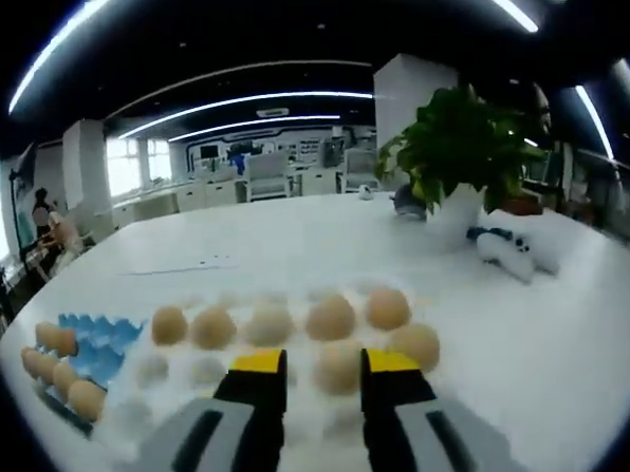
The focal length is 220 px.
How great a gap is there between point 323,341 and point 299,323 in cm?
2.7

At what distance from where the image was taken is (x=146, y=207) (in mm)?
2505

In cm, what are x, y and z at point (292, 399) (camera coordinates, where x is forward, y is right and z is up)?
(11.4, -1.6, -10.5)

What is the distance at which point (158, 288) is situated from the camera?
304 mm

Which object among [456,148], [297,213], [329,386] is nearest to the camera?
[329,386]

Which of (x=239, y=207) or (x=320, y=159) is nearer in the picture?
(x=239, y=207)

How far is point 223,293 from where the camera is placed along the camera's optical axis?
0.964 feet

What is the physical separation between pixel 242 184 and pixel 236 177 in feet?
0.38

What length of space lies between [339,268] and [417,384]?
28.2cm

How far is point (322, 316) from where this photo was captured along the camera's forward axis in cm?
17.6

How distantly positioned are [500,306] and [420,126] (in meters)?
0.39

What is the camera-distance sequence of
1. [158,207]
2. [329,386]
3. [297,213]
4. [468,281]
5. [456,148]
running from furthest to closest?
1. [158,207]
2. [297,213]
3. [456,148]
4. [468,281]
5. [329,386]

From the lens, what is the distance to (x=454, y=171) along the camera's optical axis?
0.34 meters

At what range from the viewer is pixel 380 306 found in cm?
17.9

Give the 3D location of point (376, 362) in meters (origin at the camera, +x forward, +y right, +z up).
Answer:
(0.083, 0.027, -0.055)

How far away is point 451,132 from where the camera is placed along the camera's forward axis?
1.037 ft

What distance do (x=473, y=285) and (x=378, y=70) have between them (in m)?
4.00

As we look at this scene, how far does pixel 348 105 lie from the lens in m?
5.63

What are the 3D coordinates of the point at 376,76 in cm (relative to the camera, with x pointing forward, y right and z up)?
(298.0, 101.4, 275.2)

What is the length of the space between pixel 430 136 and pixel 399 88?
301.0 centimetres

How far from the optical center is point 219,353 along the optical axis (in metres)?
0.15

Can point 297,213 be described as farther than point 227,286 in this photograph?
Yes

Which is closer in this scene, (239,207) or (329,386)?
(329,386)
